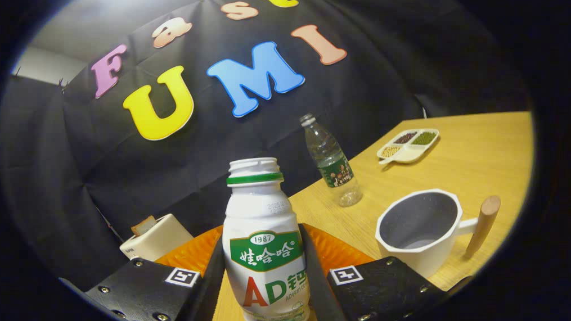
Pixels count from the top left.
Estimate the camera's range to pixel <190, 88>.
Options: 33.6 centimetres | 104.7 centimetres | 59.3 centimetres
59.3 centimetres
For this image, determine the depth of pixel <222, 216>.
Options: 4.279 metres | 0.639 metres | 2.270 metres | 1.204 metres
0.639 metres
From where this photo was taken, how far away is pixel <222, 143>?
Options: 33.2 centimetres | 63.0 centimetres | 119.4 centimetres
63.0 centimetres
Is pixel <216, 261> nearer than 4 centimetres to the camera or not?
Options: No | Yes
No
